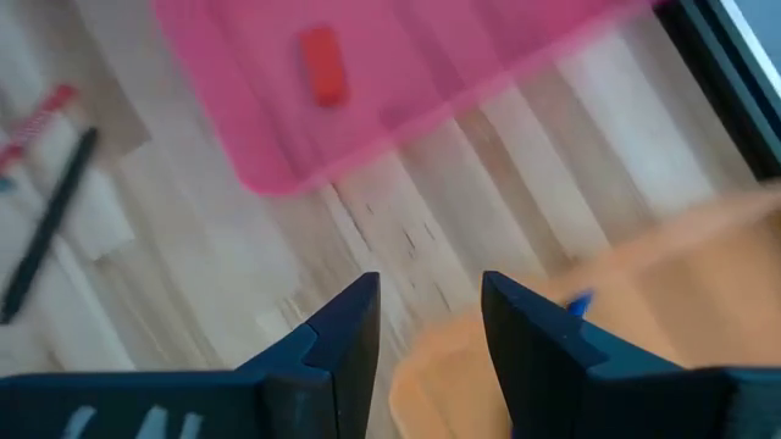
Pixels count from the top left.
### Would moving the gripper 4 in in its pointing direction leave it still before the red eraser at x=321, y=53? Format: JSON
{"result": true}

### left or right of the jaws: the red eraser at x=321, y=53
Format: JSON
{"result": "left"}

